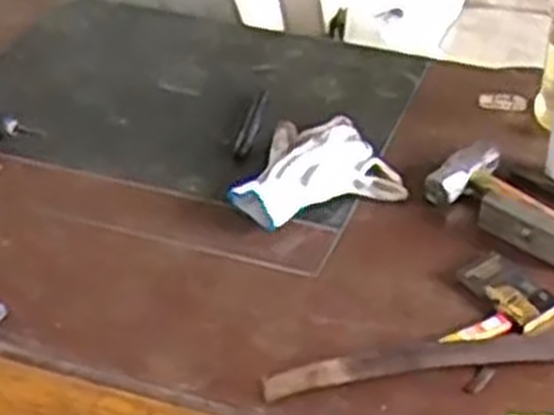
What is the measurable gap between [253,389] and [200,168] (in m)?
0.336

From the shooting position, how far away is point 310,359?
94.5 centimetres

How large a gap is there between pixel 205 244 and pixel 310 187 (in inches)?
5.01

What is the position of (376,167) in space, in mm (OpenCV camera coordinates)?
(113, -45, 1129)

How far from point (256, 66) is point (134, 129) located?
0.698 ft

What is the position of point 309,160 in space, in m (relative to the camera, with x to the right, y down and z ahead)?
(0.037, -0.053, 1.126)

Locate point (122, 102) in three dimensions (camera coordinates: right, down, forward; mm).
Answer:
(-193, -133, 1288)

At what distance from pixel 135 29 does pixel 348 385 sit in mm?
715

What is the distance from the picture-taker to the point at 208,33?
1417mm

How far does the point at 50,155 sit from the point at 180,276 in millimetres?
275

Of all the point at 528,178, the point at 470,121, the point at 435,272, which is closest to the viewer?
the point at 435,272

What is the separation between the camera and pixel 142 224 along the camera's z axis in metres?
1.115

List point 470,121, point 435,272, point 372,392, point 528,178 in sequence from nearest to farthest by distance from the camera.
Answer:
point 372,392 < point 435,272 < point 528,178 < point 470,121

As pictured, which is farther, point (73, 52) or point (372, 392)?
point (73, 52)

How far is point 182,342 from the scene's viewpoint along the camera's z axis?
95.8cm

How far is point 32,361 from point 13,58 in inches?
21.79

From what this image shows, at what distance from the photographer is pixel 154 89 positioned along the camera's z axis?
1310 mm

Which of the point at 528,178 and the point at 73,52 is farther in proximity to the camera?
the point at 73,52

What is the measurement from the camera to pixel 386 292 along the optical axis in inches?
39.60

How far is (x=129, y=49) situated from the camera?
4.516 feet

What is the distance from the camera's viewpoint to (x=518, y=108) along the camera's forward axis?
1264mm

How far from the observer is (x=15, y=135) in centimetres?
121.7

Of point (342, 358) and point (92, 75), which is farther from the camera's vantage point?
point (92, 75)
